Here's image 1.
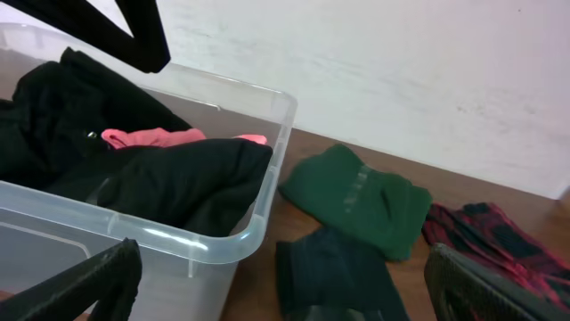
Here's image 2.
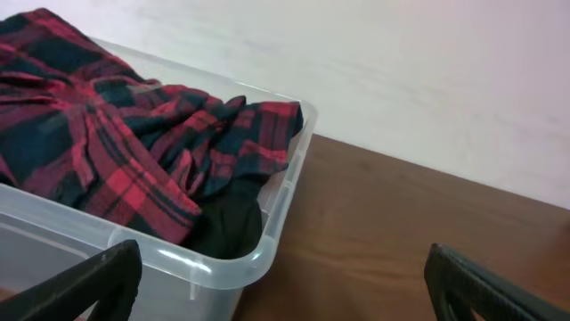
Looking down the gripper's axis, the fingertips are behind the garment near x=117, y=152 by 11.3 centimeters.
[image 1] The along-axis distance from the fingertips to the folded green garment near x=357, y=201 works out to 23.2 centimeters.
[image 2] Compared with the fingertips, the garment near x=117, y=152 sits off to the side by 11.7 centimeters left.
